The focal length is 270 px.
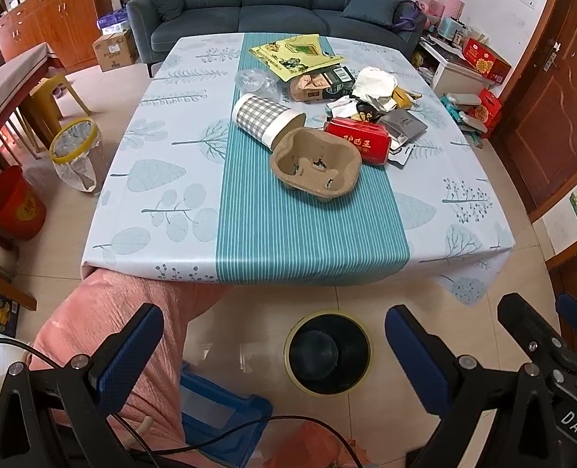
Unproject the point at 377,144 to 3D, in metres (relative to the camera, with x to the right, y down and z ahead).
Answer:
(0.124, -0.123, 0.343)

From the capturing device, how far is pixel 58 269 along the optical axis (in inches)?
35.00

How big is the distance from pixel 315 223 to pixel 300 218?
2.0 cm

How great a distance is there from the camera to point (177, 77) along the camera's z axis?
0.46 metres

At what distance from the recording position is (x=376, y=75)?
1.324ft

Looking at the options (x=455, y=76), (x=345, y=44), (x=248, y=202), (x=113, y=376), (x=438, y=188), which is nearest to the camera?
(x=113, y=376)

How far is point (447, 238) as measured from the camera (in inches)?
13.49

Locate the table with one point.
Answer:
(170,197)

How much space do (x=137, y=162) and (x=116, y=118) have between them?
1.44 metres

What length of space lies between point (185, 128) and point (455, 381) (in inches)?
17.72

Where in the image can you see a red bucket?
(17, 208)

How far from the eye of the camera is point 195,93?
1.428ft

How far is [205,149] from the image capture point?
370 mm

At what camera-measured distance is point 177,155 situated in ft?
1.18

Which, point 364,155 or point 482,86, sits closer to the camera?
point 364,155

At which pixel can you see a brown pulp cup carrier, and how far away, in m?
(316, 166), 0.366 m

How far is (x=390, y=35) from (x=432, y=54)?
0.34 metres

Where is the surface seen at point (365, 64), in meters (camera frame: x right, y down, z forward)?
(0.196, -0.419, 0.547)

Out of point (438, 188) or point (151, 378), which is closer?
point (151, 378)

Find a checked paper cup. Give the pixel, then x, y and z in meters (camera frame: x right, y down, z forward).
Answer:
(265,118), at (-0.030, -0.158, 0.341)

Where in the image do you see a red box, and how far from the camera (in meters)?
(363, 144), 0.349 meters

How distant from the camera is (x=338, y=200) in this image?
0.35 meters
